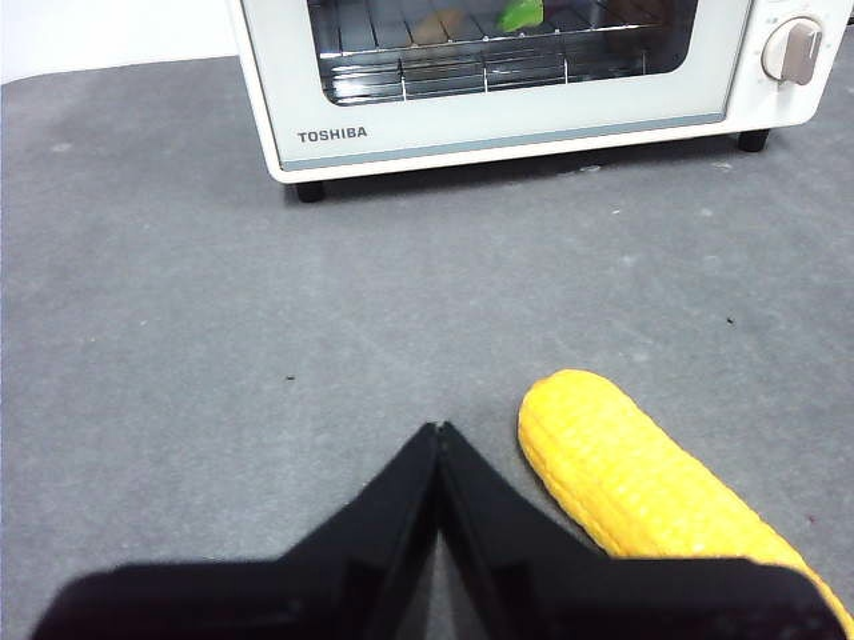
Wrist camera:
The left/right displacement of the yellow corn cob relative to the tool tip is 6 cm to the right.
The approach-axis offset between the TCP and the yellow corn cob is 5 cm.
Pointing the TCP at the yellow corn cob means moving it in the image down.
